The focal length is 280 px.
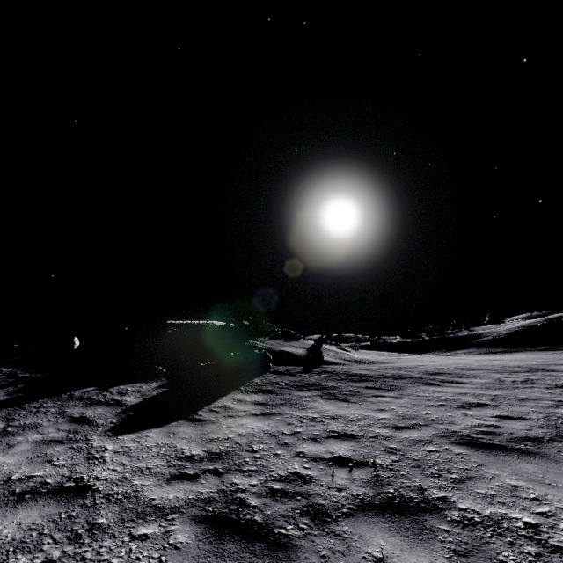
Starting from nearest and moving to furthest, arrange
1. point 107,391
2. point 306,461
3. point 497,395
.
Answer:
1. point 306,461
2. point 497,395
3. point 107,391

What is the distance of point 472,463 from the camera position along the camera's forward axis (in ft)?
13.1

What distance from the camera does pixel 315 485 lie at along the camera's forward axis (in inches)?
142

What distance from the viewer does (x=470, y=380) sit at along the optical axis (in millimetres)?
10469

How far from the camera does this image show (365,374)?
38.5 ft

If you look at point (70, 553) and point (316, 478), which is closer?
point (70, 553)

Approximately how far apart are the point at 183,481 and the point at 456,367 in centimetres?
1396

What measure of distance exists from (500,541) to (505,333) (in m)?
28.0

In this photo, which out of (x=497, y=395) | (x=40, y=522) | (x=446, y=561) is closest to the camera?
(x=446, y=561)

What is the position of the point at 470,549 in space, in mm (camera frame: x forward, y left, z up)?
(2479, -1661, -2358)

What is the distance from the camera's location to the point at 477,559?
237cm

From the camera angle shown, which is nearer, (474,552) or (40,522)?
(474,552)

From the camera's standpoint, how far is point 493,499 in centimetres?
317

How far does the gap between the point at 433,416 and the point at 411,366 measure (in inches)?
369

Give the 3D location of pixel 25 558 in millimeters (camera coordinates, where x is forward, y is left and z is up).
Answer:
(2562, 2326, -2518)

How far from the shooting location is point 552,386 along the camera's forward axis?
8.62 m

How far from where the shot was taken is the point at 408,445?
4.68 m

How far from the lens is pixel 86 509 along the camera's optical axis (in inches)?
126

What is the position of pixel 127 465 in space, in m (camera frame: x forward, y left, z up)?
(4.24, 2.31, -2.77)

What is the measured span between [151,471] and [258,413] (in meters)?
3.18

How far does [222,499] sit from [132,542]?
3.24ft

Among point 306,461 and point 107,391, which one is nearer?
point 306,461

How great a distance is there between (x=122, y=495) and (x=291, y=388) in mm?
6528
